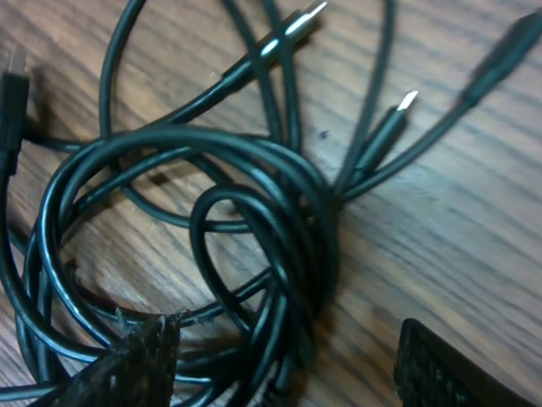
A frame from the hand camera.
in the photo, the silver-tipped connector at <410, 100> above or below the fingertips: above
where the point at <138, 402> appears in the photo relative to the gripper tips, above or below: below
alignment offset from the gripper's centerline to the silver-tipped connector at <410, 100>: right 4 cm, up 5 cm
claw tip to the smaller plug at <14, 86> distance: 13 cm
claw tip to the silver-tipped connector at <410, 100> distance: 9 cm
